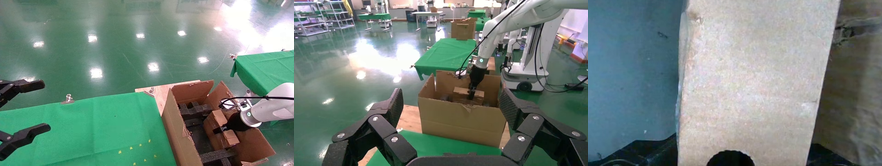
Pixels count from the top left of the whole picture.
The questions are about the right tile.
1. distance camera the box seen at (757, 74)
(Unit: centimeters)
about 11.2 centimeters
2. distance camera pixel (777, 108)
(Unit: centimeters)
about 11.5 centimeters
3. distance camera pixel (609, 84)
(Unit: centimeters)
about 25.3 centimeters
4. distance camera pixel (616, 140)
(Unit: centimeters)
about 26.4 centimeters
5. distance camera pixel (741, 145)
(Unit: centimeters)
about 11.5 centimeters
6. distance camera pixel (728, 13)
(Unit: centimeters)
about 10.9 centimeters
